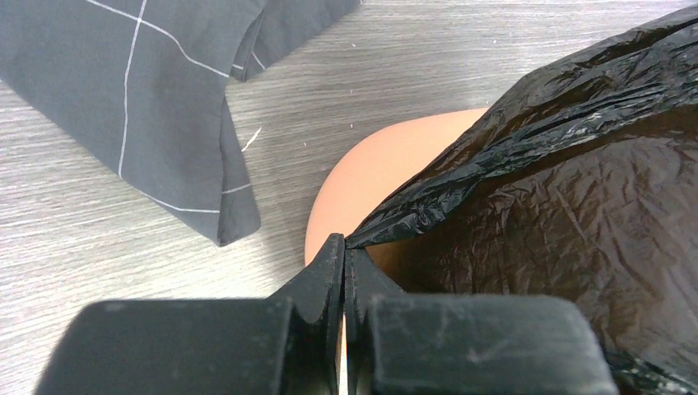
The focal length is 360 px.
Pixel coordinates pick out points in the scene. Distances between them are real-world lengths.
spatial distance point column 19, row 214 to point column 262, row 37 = 0.188 m
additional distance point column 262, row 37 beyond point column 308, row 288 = 0.161 m
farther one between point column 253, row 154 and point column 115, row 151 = point column 253, row 154
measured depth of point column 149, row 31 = 0.195 m
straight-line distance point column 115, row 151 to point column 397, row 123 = 0.212 m
